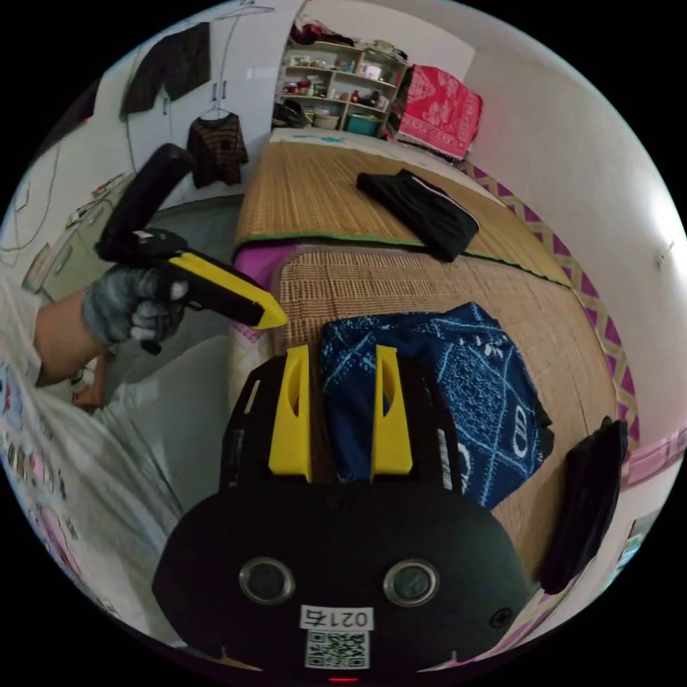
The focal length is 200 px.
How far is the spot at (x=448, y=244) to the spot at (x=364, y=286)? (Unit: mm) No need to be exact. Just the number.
275
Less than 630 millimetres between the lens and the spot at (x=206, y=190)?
no
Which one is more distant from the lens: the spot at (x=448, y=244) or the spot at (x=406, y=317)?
spot at (x=448, y=244)
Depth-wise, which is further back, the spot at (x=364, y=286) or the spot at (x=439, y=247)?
spot at (x=439, y=247)
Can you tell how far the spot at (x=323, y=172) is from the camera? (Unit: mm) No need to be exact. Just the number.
532
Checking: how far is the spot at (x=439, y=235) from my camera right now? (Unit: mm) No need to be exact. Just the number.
417
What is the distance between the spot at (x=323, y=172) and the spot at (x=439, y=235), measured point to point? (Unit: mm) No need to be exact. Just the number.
447
